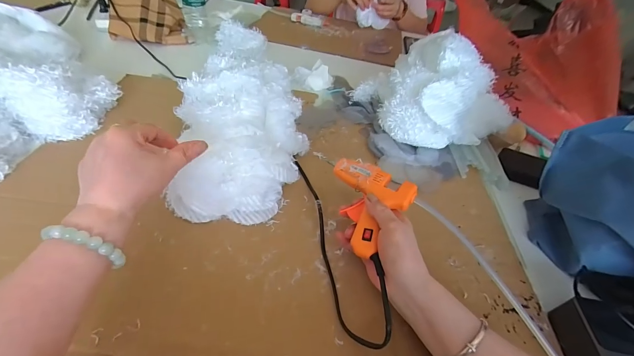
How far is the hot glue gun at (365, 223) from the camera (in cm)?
37.2
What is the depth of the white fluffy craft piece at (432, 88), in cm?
58.4
